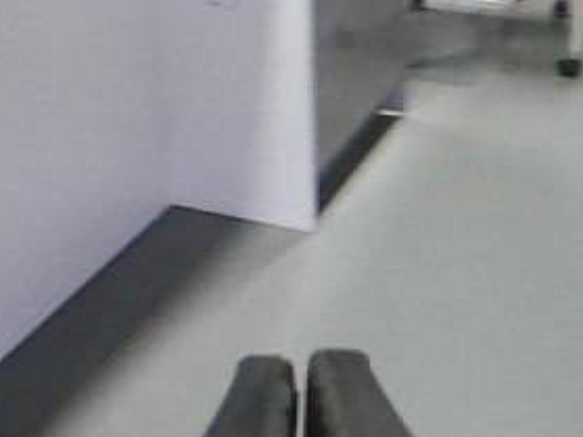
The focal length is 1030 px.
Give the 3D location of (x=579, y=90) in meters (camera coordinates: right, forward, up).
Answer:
(0.730, 2.603, 0.323)

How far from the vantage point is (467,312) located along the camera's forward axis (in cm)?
174.5

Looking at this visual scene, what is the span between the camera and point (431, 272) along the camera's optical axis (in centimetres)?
185.5

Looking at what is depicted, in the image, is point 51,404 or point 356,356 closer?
point 356,356

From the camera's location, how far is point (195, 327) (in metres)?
1.727

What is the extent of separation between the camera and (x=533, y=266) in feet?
6.134

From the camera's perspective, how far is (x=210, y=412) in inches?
60.38

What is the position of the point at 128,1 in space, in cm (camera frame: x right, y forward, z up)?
(-29.1, 182.7, 38.8)

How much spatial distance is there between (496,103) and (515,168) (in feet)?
1.168

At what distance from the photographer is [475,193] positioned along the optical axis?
212.4 centimetres

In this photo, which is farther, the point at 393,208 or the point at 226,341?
the point at 393,208

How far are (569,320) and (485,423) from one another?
1.022 ft

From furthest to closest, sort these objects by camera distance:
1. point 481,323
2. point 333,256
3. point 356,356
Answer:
point 333,256 → point 481,323 → point 356,356

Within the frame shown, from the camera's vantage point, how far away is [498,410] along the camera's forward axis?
1522 millimetres

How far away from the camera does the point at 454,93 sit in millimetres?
2603

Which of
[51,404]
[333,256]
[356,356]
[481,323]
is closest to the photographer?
[356,356]

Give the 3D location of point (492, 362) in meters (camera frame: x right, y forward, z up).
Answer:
(0.313, 1.625, -0.225)

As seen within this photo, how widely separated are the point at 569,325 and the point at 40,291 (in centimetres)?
87.8

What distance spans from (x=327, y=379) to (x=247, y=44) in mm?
1803

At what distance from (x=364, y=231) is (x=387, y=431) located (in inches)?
74.82

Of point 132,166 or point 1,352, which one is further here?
point 132,166

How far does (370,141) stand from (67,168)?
0.830 metres

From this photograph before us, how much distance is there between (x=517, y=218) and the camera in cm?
203.0
